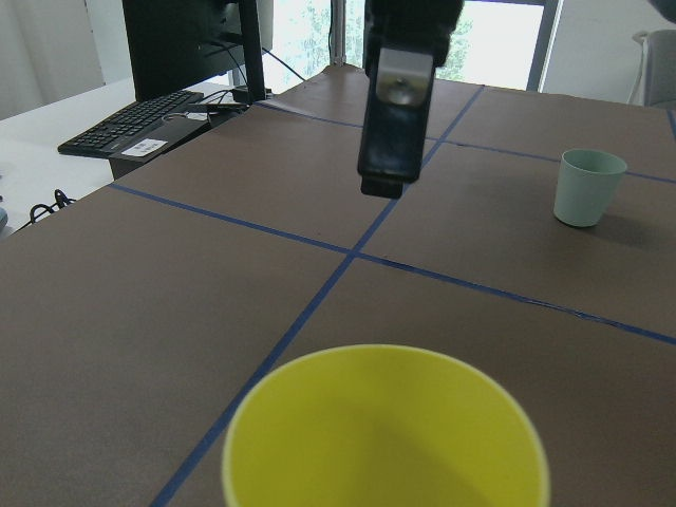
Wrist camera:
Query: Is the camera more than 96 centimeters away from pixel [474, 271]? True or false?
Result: False
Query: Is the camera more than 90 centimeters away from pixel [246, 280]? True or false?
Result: False
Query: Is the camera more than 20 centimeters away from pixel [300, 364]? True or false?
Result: False
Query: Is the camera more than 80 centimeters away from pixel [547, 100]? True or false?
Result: True
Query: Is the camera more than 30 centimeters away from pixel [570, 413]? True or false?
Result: True
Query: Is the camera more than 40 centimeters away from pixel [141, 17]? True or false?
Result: True
